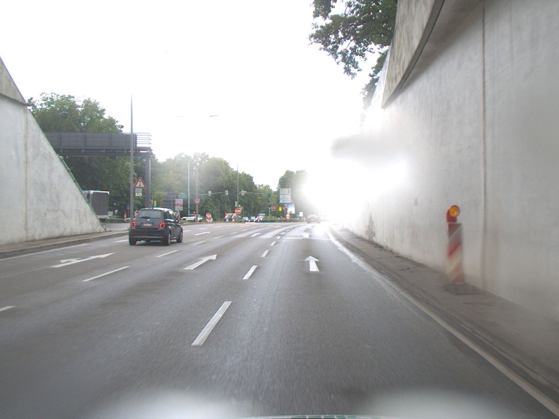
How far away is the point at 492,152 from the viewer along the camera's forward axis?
9.62 meters

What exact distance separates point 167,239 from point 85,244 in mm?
3373

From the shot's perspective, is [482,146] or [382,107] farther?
[382,107]

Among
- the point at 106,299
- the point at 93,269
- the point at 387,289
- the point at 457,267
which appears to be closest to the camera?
the point at 106,299

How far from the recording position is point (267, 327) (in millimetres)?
7180

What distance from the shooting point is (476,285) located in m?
10.2

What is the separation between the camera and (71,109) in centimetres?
6572

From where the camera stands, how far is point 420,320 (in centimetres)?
785

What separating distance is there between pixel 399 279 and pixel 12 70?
598 inches

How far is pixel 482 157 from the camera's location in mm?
10156

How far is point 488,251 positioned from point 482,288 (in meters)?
0.67

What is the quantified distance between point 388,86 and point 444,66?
7.03 m

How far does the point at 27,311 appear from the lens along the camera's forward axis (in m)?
7.92

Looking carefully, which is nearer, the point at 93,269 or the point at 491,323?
the point at 491,323

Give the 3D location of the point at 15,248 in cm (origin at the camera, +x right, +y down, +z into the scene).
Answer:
(-762, 106, 1672)

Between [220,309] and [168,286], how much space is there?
2.52m

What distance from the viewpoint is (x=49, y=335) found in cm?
657

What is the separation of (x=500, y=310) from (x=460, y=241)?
2.21 m

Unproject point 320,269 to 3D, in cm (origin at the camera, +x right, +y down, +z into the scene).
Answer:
(105, 145, 1424)

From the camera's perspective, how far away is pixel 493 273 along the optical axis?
9.47 metres

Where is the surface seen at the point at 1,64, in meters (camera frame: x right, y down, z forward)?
(-9.11, -4.55, 18.98)

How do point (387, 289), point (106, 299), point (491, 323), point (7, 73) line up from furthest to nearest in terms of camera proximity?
point (7, 73)
point (387, 289)
point (106, 299)
point (491, 323)
